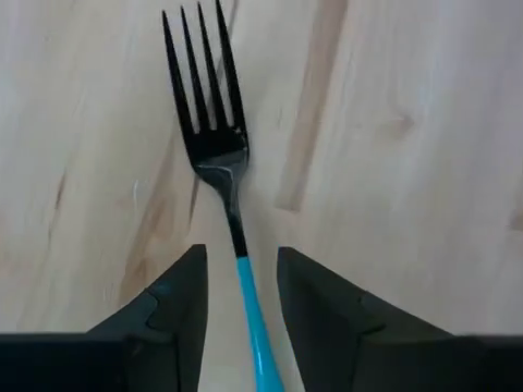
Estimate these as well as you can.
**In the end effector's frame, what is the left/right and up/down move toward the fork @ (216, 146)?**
0.8 cm left; 2.7 cm up

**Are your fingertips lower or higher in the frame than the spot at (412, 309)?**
higher

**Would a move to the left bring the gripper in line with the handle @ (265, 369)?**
nope

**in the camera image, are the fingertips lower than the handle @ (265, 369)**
nope

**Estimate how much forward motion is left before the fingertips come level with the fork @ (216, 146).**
4.3 cm

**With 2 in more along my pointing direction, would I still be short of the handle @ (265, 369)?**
nope

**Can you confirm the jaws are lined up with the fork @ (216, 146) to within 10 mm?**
nope

